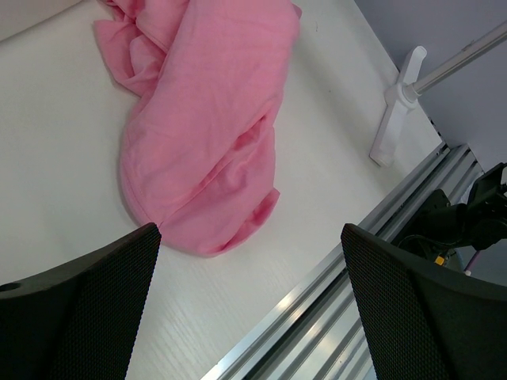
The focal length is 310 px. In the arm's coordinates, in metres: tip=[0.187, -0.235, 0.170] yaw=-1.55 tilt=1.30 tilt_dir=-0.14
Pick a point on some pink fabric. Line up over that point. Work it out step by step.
Pink fabric: at (204, 62)
Going straight down, the gripper lands at: (164, 273)
Gap right in the picture ~ -0.004 m
Gap up in the picture ~ 0.182 m
Picture right, in the arm's axes = (cos(yaw), sin(yaw)) = (cos(-1.55), sin(-1.55)) = (0.021, -1.000)
Picture up, in the arm's axes = (-sin(yaw), cos(yaw)) = (1.000, 0.021)
Move = gap right * picture right + gap up * picture up = -0.004 * (0.021, -1.000) + 0.182 * (1.000, 0.021) = (0.182, 0.008) m
Goal = tip + move = (0.187, -0.235) + (0.182, 0.008) = (0.369, -0.227) m
Distance to move = sqrt(0.182**2 + 0.008**2) = 0.182 m
Lined up before moving (within 0.02 m)? 0.182 >= 0.02, so no
